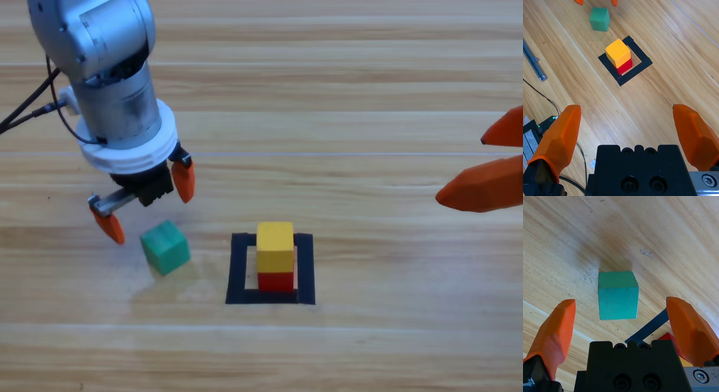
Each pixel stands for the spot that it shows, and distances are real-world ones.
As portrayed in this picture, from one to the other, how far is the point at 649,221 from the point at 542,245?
0.115 m

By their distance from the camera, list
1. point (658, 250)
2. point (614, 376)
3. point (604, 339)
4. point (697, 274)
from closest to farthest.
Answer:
point (614, 376)
point (658, 250)
point (697, 274)
point (604, 339)

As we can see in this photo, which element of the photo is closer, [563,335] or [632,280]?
[563,335]

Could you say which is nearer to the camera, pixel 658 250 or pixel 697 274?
pixel 658 250

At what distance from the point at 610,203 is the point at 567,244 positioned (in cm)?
6.1

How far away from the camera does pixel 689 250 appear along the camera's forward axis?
0.613ft

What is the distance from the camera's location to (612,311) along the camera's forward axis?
0.556 ft

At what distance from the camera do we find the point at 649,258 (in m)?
0.187

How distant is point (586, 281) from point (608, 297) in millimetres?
48

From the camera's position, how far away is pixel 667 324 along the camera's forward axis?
0.793ft

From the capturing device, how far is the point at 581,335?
0.778ft

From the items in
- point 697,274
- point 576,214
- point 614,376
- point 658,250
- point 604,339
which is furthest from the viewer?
point 604,339

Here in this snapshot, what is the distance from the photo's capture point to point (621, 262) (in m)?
0.186

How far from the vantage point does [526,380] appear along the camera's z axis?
0.069 meters

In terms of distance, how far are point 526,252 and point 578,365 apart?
20.0cm

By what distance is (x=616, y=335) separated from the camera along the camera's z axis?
24.4 centimetres

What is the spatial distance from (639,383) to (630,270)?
14.5 cm

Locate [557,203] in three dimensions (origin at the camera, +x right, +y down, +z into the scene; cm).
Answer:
(-6.1, -8.6, 15.0)

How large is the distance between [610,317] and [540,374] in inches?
4.01

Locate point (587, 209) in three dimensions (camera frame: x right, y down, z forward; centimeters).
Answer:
(-3.3, -8.3, 15.5)

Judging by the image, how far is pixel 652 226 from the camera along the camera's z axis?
0.558ft

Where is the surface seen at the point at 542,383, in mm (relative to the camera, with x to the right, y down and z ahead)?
(-39, 45, 78)

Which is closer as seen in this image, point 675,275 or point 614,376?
point 614,376
